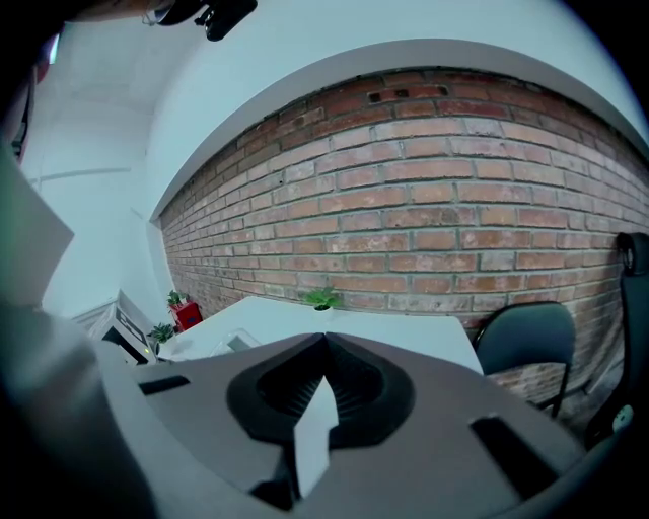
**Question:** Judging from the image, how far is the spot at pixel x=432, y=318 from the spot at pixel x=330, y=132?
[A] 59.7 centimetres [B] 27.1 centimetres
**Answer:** A

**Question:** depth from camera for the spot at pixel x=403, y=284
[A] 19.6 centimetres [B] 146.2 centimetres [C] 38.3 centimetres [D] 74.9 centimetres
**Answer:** C

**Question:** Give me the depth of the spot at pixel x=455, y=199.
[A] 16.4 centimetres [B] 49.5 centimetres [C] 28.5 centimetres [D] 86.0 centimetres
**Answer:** C

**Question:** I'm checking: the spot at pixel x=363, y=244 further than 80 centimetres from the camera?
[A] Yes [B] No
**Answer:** B

